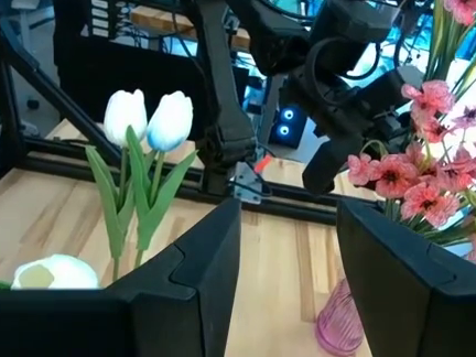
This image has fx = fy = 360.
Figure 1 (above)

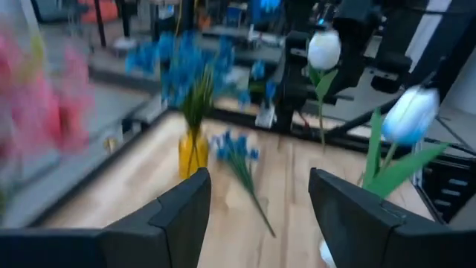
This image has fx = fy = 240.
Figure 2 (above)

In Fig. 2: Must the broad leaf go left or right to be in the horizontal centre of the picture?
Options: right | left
left
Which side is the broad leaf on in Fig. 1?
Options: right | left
left
